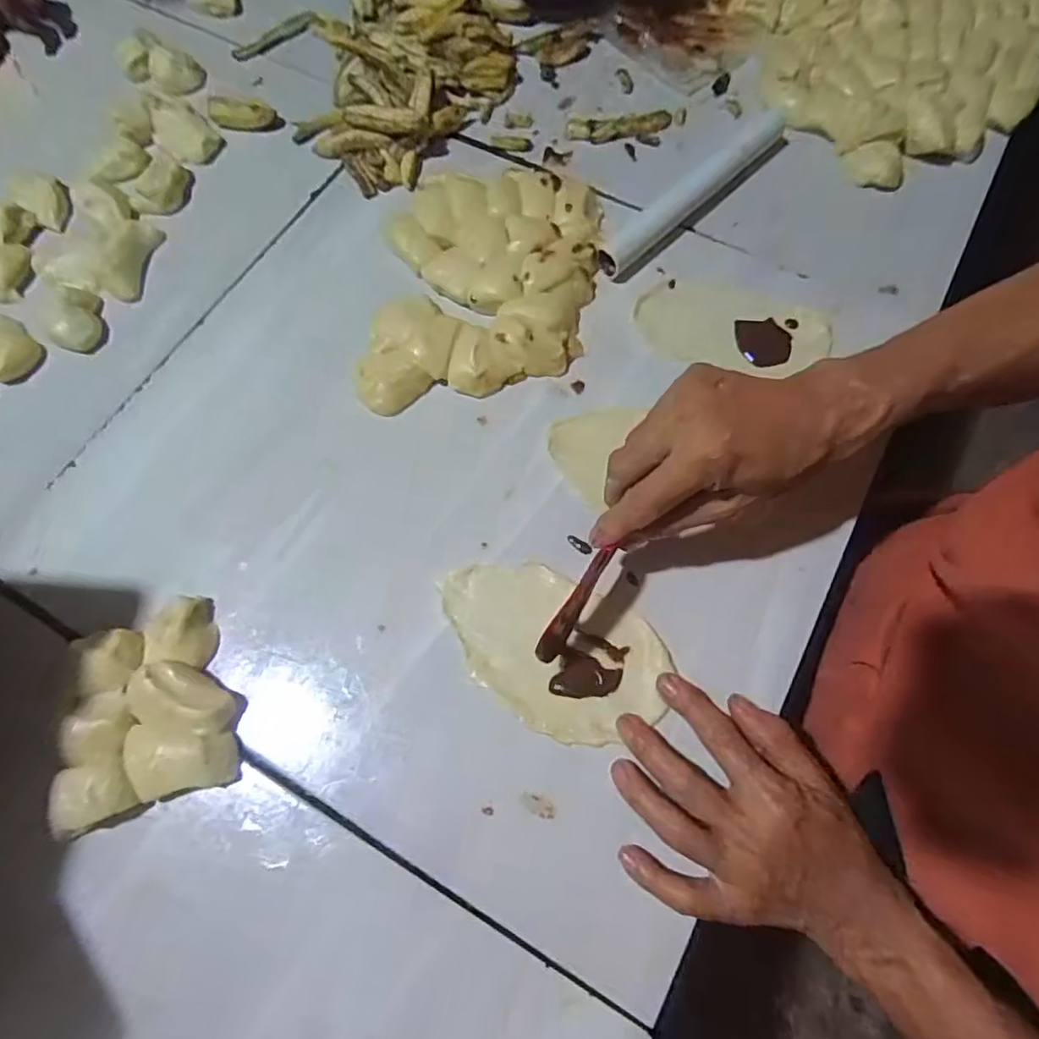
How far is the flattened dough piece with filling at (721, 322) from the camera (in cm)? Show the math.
Edges: (634, 312), (831, 346)
Actual size ~ 15.3 cm
Size in pixels = sqrt((831 - 634)**2 + (346 - 312)**2) = 200 px
Focal length ~ 600 px
Distance from the camera = focal length * actual size / size in pixels = 600 * 15.3 / 200 = 45.9 cm
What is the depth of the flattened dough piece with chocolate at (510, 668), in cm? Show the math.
Edges: (440, 590), (667, 709)
Actual size ~ 15.8 cm
Size in pixels = sqrt((667 - 440)**2 + (709 - 590)**2) = 256 px
Distance from the camera = focal length * actual size / size in pixels = 600 * 15.8 / 256 = 37.0 cm
